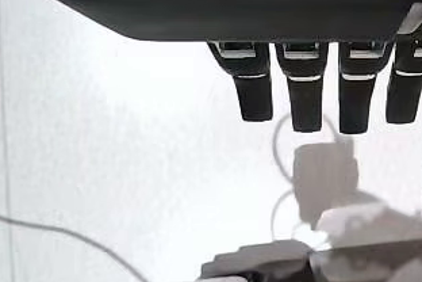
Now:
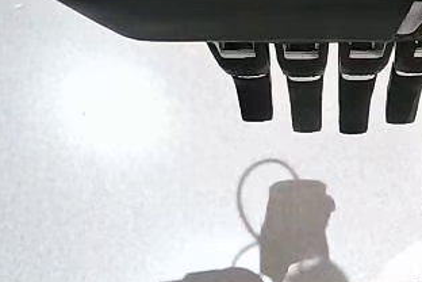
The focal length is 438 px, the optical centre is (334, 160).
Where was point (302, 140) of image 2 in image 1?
hidden
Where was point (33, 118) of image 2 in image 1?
[67, 60]
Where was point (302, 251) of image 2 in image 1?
[336, 198]
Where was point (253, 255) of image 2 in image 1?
[286, 201]
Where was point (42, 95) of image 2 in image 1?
[75, 36]
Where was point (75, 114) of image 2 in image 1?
[107, 56]
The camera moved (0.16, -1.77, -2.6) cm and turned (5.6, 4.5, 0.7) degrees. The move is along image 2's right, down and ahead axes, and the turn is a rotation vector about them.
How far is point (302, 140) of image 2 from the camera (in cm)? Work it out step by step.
In image 1: hidden, so can't triangulate
Depth ≈ 68.6 cm
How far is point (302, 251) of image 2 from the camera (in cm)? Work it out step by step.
In image 1: (336, 198)
Lens distortion: small
Without the rotation = (336, 198) rotated by (-5.6, -4.5, -0.7) degrees = (302, 242)
Disparity in y = 242 - 251 = -9 px, too small to triangulate
Depth ≈ 63.4 cm
